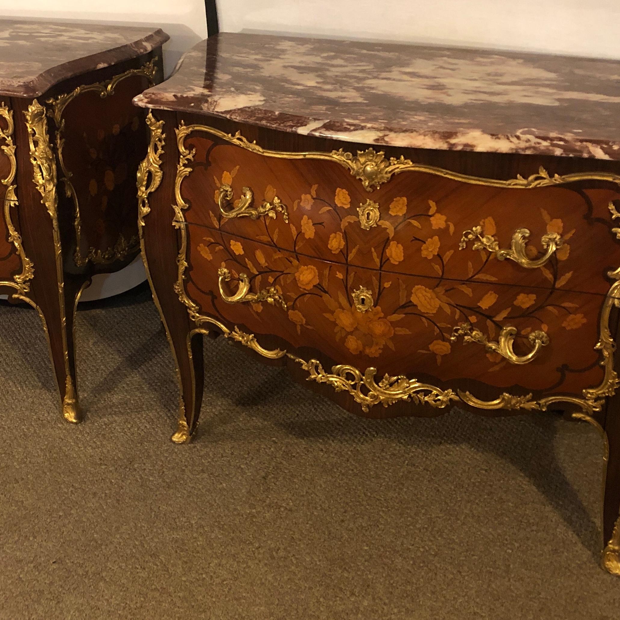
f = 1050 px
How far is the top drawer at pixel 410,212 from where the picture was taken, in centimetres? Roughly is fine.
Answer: 212 cm or so.
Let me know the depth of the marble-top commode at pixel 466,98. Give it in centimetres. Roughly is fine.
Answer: That's 218 cm.
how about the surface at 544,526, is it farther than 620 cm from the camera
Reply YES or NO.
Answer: NO.
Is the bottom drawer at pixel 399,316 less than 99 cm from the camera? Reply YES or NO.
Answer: NO.
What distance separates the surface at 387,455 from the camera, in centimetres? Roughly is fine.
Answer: Looks like 283 cm.
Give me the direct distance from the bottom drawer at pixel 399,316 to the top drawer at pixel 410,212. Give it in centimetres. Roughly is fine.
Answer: Roughly 24 cm.
